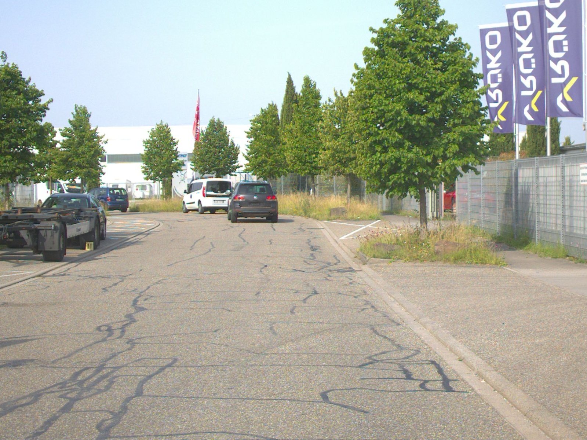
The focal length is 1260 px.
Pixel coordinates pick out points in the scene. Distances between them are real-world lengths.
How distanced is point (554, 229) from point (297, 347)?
16031mm

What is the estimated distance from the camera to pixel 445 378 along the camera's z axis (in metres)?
10.7

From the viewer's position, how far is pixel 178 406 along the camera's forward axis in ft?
30.3

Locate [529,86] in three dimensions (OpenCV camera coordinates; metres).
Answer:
(5.96, -3.34, 31.61)

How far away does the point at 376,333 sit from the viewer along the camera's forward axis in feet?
46.4

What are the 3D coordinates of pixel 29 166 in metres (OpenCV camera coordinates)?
(-7.98, -1.61, 38.10)

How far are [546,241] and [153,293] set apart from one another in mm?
12401

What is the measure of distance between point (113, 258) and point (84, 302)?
11263 millimetres

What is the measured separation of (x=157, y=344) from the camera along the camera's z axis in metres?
12.9

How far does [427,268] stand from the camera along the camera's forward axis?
2355 centimetres

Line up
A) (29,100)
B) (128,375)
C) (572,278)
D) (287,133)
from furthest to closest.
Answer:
1. (287,133)
2. (29,100)
3. (572,278)
4. (128,375)

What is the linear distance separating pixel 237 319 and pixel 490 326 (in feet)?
10.5

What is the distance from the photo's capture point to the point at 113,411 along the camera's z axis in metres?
8.98

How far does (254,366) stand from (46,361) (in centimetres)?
201

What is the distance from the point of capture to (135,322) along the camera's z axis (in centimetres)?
1518

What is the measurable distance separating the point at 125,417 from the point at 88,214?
79.2ft

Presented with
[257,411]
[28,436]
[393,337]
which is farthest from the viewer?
[393,337]

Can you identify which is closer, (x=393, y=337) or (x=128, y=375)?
(x=128, y=375)

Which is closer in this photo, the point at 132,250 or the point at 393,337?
the point at 393,337

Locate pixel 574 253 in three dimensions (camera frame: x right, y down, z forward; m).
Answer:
(5.70, 0.68, 25.43)

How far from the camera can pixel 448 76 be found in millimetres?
26261

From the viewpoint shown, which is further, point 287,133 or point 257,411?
point 287,133

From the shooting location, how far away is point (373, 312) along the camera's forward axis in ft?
54.2
